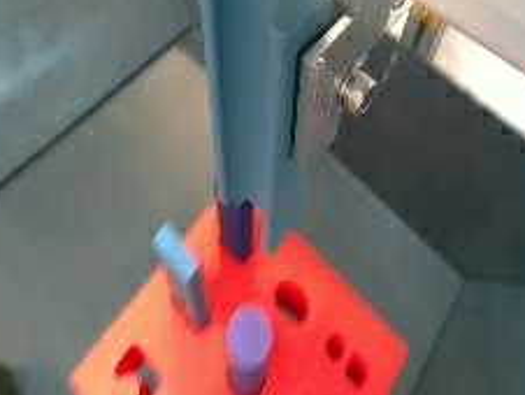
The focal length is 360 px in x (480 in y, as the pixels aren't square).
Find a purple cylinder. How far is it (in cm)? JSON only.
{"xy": [252, 328], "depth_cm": 26.0}
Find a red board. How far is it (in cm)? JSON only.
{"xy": [335, 365], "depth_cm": 34.6}
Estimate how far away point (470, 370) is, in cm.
35.9
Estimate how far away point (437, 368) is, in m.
0.382
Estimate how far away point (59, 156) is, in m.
0.495
